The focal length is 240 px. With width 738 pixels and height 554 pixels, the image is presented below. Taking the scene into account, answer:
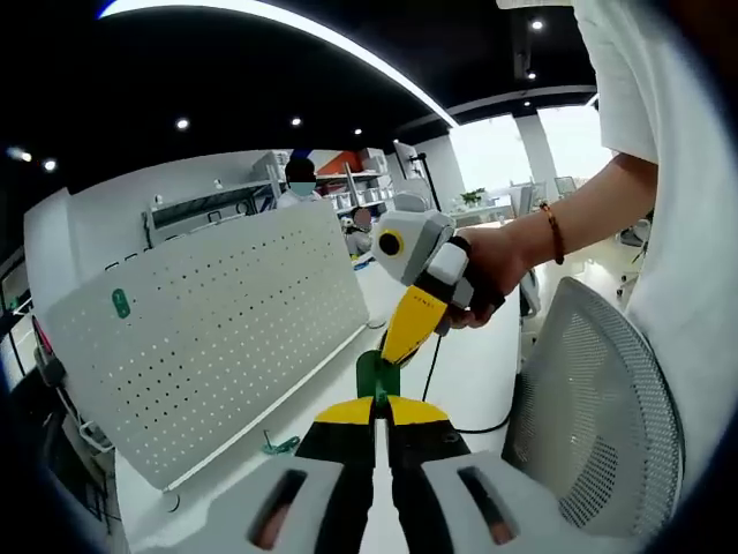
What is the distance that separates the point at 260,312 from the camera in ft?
1.429

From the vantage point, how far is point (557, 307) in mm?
262

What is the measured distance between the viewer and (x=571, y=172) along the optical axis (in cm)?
359.2

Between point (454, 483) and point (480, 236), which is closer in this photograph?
point (454, 483)

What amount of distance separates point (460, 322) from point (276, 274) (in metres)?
0.389

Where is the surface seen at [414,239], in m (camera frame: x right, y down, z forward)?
(0.036, -0.039, 0.220)

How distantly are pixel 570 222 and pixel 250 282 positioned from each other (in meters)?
0.503

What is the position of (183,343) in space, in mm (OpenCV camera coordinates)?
(-316, 101, 302)

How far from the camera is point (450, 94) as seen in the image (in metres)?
3.435

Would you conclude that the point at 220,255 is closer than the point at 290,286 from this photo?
Yes

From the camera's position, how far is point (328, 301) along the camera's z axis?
59.0 cm

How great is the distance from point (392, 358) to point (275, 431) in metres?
0.383

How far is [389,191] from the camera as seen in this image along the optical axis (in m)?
4.795

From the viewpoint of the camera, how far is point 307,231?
552mm

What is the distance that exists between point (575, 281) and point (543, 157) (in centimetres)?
579.5

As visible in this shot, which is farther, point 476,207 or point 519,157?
point 519,157

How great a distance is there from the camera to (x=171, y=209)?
1.619m

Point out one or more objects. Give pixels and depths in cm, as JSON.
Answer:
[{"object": "white perforated mounting plate", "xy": [219, 335], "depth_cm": 36.1}]
